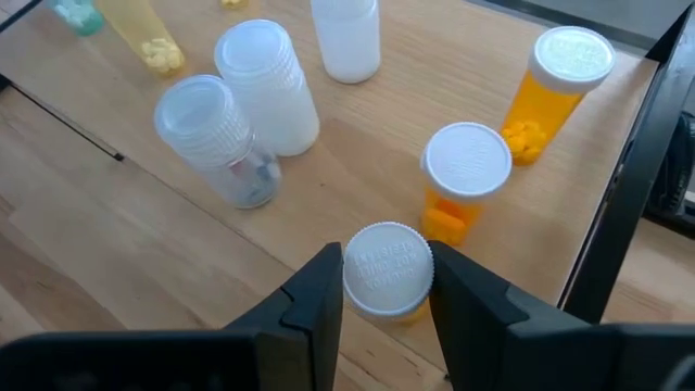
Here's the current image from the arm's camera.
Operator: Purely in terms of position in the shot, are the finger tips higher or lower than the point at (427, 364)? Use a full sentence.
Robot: In the shot, the finger tips appear higher than the point at (427, 364).
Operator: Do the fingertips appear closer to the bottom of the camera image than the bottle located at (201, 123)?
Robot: Yes.
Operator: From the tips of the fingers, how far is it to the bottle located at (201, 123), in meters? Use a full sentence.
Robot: The gap between the jaw tips and the bottle located at (201, 123) is about 0.084 m.
